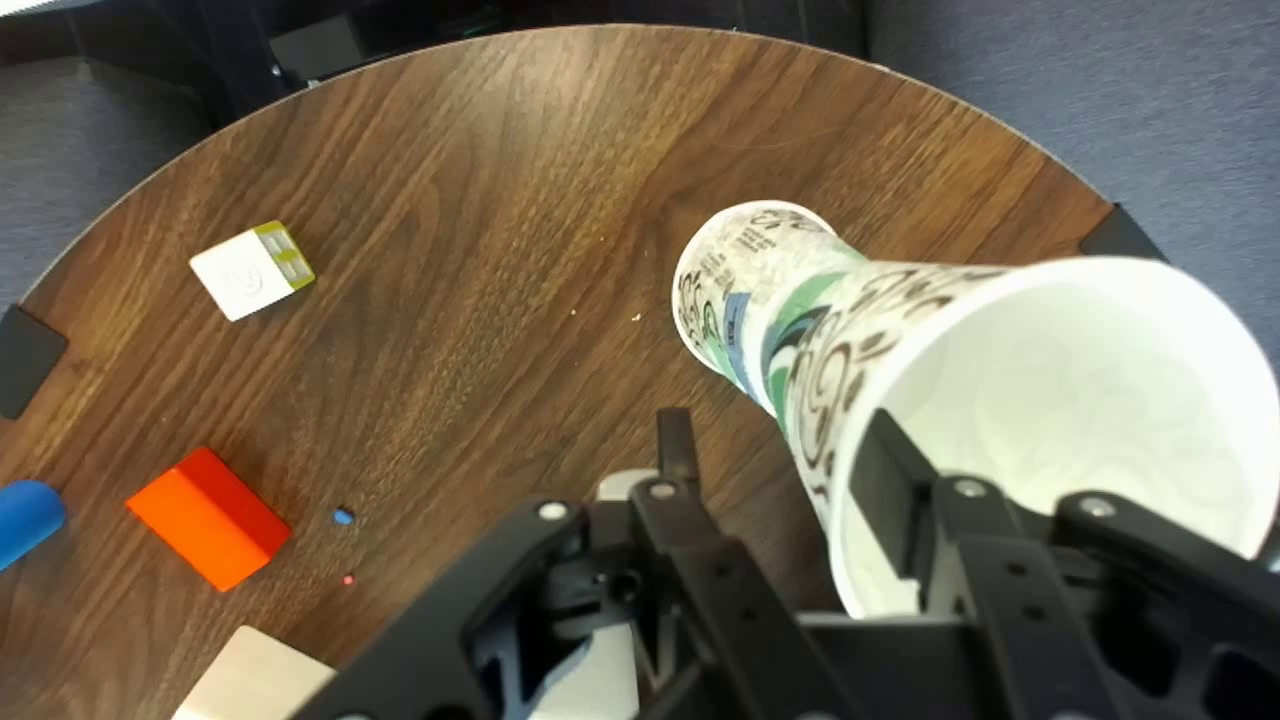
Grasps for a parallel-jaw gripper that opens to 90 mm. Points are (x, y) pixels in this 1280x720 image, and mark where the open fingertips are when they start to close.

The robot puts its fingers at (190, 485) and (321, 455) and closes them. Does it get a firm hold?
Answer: No

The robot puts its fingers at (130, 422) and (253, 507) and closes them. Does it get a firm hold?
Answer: No

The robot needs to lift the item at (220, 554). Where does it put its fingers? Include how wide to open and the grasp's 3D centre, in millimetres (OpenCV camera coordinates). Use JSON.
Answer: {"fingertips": [[148, 459], [279, 562]], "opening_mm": 77, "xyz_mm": [-206, 71, 354]}

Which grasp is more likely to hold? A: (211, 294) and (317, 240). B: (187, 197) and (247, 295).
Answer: A

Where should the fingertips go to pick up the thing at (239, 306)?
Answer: [[192, 206], [336, 320]]

